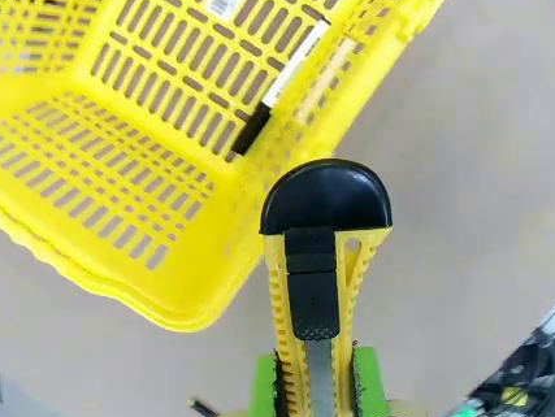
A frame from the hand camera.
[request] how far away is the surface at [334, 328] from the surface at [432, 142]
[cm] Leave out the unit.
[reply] 31.6
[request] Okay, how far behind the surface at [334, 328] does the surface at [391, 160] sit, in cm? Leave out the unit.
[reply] 28.6
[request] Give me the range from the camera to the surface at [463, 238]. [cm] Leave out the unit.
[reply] 42.8
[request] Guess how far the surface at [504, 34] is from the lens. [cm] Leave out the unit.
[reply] 36.3
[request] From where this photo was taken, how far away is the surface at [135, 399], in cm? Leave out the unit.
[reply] 54.3
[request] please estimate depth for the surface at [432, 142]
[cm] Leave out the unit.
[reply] 40.2
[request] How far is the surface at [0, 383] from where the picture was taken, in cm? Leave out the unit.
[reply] 177.8
